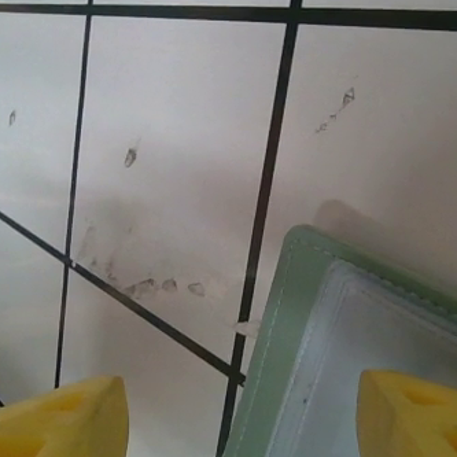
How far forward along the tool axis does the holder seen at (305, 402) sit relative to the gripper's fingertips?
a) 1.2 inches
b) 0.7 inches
a
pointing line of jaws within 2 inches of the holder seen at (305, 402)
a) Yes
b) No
a
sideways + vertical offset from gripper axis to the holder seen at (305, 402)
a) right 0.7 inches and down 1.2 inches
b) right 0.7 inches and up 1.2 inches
a
